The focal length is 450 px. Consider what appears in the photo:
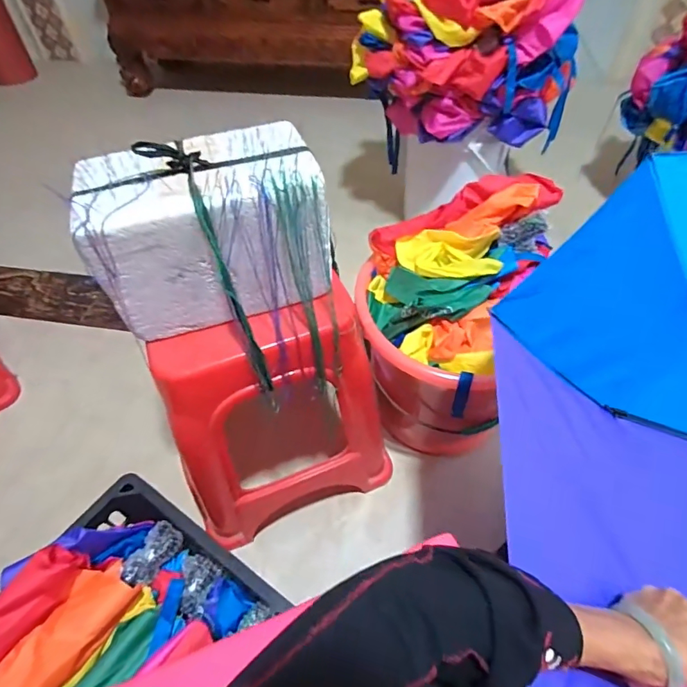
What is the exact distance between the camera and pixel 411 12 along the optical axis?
0.975m

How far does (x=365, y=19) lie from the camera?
1055 millimetres

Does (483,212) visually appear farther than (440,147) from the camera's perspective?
No

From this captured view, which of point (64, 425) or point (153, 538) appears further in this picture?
point (64, 425)

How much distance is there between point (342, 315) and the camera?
24.57 inches

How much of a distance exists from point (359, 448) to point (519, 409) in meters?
0.435

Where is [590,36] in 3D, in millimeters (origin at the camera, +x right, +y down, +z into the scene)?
(1073, -1335, 1940)

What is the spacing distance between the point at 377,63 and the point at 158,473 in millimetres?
1102

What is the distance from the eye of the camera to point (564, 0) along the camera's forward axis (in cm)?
88.0

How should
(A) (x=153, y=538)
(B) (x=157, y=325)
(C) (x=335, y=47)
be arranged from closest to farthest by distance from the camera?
(B) (x=157, y=325) < (A) (x=153, y=538) < (C) (x=335, y=47)

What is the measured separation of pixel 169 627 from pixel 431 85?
3.771 ft

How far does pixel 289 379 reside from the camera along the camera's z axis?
25.43 inches

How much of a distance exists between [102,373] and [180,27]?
4.944 ft

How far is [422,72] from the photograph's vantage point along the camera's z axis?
0.993 meters

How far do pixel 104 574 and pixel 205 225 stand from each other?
0.484 metres

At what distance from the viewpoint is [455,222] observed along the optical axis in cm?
84.6

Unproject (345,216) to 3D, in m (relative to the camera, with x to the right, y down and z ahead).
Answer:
(0.005, -0.433, 1.525)

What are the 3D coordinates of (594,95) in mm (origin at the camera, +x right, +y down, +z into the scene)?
(1183, -1168, 2106)

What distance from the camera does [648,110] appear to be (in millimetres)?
1168

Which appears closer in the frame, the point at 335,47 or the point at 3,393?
the point at 3,393

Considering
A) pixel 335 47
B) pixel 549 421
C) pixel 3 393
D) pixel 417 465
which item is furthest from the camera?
pixel 335 47

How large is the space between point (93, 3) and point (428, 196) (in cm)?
204.9

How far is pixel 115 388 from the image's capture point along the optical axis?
3.440ft
